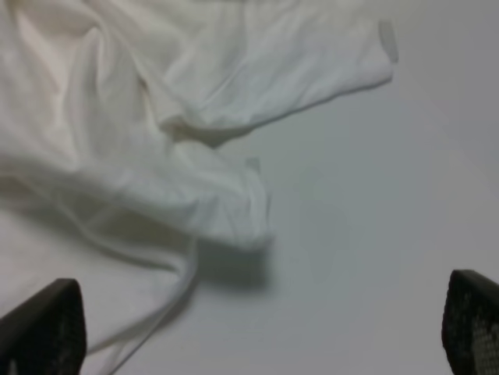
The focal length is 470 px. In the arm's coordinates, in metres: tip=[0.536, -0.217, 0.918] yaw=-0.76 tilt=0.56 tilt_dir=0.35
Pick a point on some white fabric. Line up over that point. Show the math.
White fabric: at (106, 78)
Going straight down, the gripper lands at: (182, 272)
Error right in the image ~ -0.043 m
Error up in the image ~ 0.102 m
Image right, in the arm's axes = (cos(yaw), sin(yaw)) = (cos(-0.76), sin(-0.76)) = (0.725, -0.689)
Image up, in the arm's axes = (-sin(yaw), cos(yaw)) = (0.689, 0.725)
Move = error right * image right + error up * image up = -0.043 * (0.725, -0.689) + 0.102 * (0.689, 0.725) = (0.039, 0.104) m
Goal = tip + move = (0.536, -0.217) + (0.039, 0.104) = (0.575, -0.113) m
Distance to move = sqrt(0.039**2 + 0.104**2) = 0.111 m
Lined up before the move (within 0.02 m)? 0.111 >= 0.02, so no
